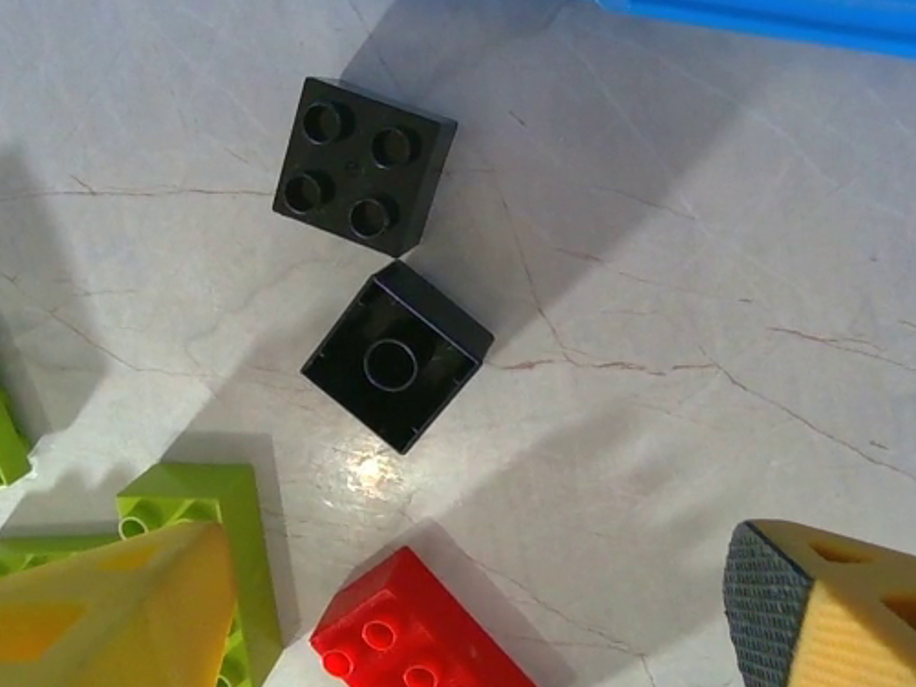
### Name the horizontal side of the lime-green brick seen at 0,558, as seen in the picture, where the gripper is.
a: left
b: right
b

### To back the gripper away from the red lego seen at 425,667 along the image's horizontal axis, should it move left or right?
a: left
b: right
b

### Ignoring left and right, is the red lego seen at 425,667 up or down from the lime-green brick seen at 0,558 in the picture?
a: up
b: down
b

### Would the fingertips go beyond being level with the red lego seen at 425,667 if the gripper moved 40 millimetres the way it points?
a: No
b: Yes
a

